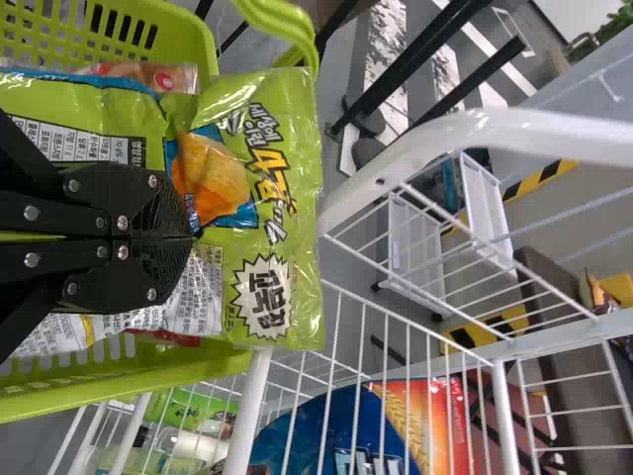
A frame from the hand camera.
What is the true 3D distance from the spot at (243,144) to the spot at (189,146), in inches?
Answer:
1 in.
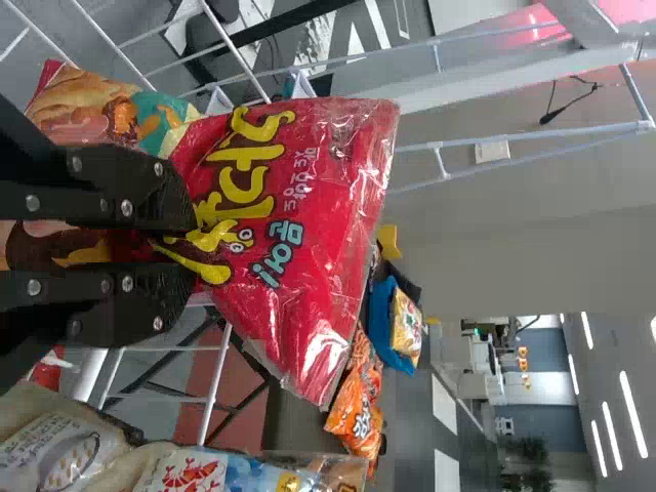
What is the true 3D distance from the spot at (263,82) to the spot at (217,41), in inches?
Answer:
18 in.
